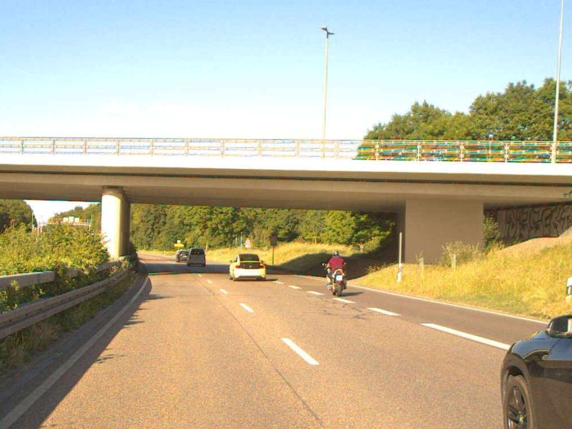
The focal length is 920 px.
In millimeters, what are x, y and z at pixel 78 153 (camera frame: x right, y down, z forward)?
(-12427, -3521, 54476)

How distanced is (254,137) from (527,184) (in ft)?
48.7

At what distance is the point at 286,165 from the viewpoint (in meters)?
50.6

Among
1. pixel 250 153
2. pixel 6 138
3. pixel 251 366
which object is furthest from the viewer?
pixel 6 138

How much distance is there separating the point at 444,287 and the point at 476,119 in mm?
46933

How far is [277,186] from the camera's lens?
53709 mm

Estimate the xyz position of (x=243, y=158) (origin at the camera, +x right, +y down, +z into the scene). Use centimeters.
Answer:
(-239, -297, 5135)

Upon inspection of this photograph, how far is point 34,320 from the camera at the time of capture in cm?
1346

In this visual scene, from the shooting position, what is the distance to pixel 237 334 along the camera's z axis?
17344 mm

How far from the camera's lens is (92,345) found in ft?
49.2

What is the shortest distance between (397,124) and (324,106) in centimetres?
1578

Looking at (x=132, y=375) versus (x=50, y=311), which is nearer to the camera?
(x=132, y=375)

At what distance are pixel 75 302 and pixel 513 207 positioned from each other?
45166mm

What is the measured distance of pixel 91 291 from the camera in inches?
890

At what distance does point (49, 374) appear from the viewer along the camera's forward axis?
1136 centimetres

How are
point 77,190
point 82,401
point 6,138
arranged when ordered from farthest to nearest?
point 77,190, point 6,138, point 82,401

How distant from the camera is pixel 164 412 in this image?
28.8ft

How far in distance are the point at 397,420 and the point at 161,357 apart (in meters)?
5.52

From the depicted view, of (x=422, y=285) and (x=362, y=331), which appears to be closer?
(x=362, y=331)

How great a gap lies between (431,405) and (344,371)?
284 cm

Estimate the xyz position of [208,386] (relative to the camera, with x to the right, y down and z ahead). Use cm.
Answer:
(-89, 189, 1047)

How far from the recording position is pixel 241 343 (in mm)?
15482

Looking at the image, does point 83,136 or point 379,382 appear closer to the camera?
point 379,382
